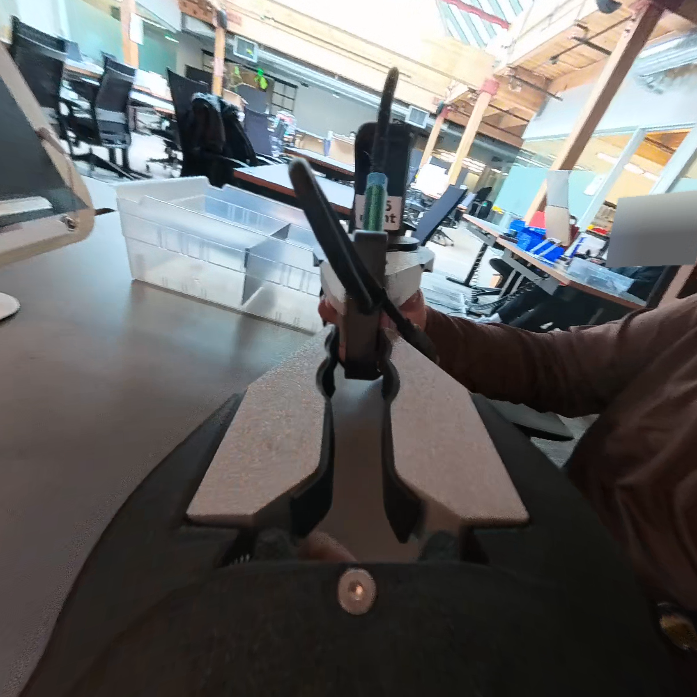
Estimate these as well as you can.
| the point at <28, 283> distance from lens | 345 mm |
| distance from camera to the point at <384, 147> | 215 mm |
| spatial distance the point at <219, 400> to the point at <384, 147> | 226 mm |
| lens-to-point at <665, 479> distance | 294 mm |
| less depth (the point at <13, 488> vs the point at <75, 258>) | the point at <13, 488> |
